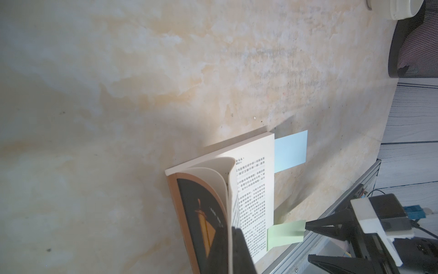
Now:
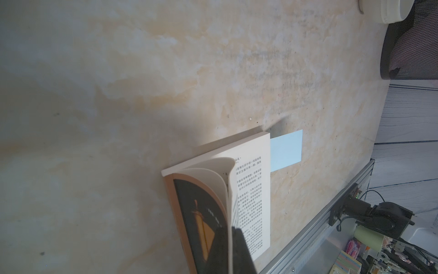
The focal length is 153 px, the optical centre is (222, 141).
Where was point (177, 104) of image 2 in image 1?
[181, 103]
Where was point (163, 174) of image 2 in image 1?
[166, 173]
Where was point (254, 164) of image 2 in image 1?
[258, 164]
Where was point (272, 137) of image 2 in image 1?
[276, 137]
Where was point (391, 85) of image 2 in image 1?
[399, 84]
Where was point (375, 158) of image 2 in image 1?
[382, 158]
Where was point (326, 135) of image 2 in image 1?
[331, 134]
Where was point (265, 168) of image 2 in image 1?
[269, 169]
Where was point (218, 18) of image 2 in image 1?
[223, 16]
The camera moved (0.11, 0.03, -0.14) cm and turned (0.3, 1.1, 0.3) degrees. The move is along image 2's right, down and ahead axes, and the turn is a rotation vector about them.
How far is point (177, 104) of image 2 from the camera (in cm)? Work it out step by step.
In image 1: (181, 103)
Lens distortion: small
With the camera's turn undone = (181, 103) rotated by (-0.3, -1.1, -0.3) degrees = (178, 104)
Parallax in x = 178 - 177 = 1 px, too small to triangulate
Depth by eye ≈ 14.4 cm
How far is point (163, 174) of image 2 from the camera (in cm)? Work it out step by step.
In image 1: (166, 173)
Lens distortion: small
With the camera's turn undone = (166, 173) rotated by (-0.3, -1.1, -0.3) degrees = (163, 174)
Parallax in x = 163 - 163 = 0 px, too small to triangulate
Depth by eye ≈ 14.9 cm
